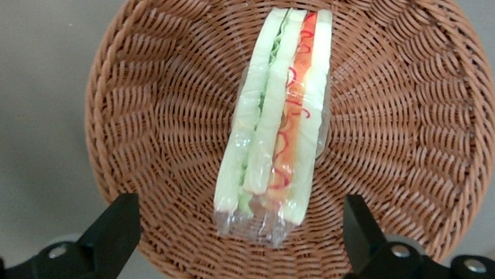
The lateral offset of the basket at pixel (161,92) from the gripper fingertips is eight centimetres to the left.
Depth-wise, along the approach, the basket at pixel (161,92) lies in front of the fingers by fourteen centimetres.
